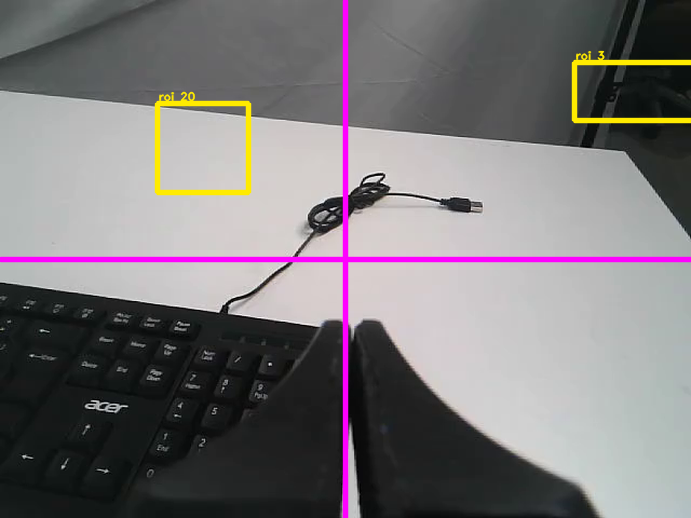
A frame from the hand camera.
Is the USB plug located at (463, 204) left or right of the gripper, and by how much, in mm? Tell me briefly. Just about 118 mm to the right.
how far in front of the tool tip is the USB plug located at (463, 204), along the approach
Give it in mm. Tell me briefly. Estimated 390 mm.
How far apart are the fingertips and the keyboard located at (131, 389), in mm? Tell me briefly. 219 mm, roughly.
